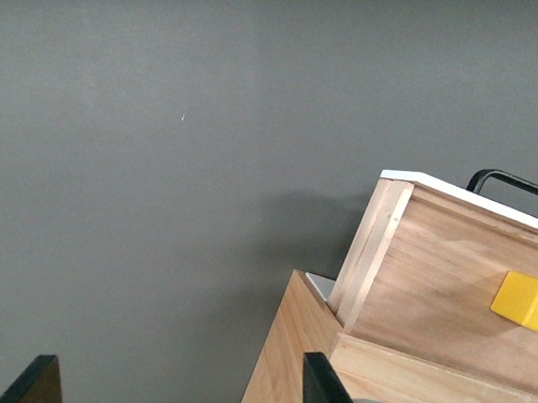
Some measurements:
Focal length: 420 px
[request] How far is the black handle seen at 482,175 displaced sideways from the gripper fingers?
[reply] The sideways correction needed to align the end effector with the black handle seen at 482,175 is 10.9 inches right.
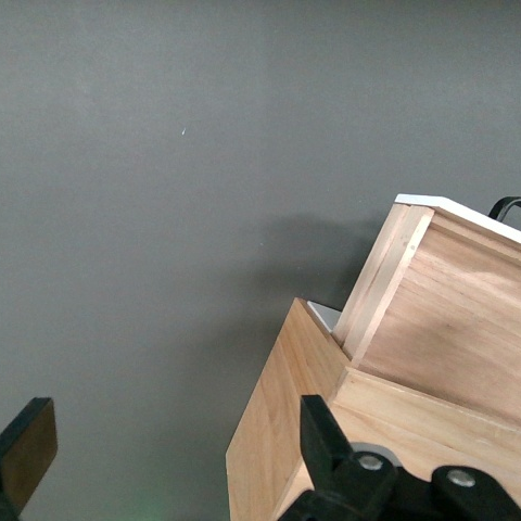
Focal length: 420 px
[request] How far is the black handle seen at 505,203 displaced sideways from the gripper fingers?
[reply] The sideways correction needed to align the end effector with the black handle seen at 505,203 is 11.2 inches right.
